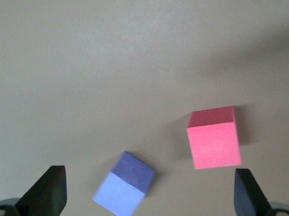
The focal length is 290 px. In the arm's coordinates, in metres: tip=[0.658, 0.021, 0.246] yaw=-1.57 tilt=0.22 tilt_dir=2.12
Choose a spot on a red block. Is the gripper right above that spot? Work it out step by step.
Red block: at (214, 137)
Where the gripper would land: (194, 83)
Error right in the image ≈ 0.031 m
Error up in the image ≈ -0.055 m
Image right, in the arm's axes = (cos(yaw), sin(yaw)) = (cos(-1.57), sin(-1.57)) = (0.001, -1.000)
Image up, in the arm's axes = (-sin(yaw), cos(yaw)) = (1.000, 0.001)
Move = error right × image right + error up × image up = 0.031 × (0.001, -1.000) + (-0.055) × (1.000, 0.001) = (-0.055, -0.031) m
Target = tip + move = (0.658, 0.021) + (-0.055, -0.031) = (0.603, -0.010) m
Distance to move = √((-0.055)² + (-0.031)²) = 0.063 m
Lined up (within 0.02 m)? 0.063 ≥ 0.02, so no
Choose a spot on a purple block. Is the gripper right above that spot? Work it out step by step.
Purple block: at (124, 186)
Where the gripper would land: (194, 83)
Error right in the image ≈ -0.093 m
Error up in the image ≈ -0.139 m
Image right, in the arm's axes = (cos(yaw), sin(yaw)) = (cos(-1.57), sin(-1.57)) = (0.001, -1.000)
Image up, in the arm's axes = (-sin(yaw), cos(yaw)) = (1.000, 0.001)
Move = error right × image right + error up × image up = -0.093 × (0.001, -1.000) + (-0.139) × (1.000, 0.001) = (-0.139, 0.093) m
Target = tip + move = (0.658, 0.021) + (-0.139, 0.093) = (0.519, 0.114) m
Distance to move = √((-0.139)² + 0.093²) = 0.167 m
Lined up (within 0.02 m)? 0.167 ≥ 0.02, so no
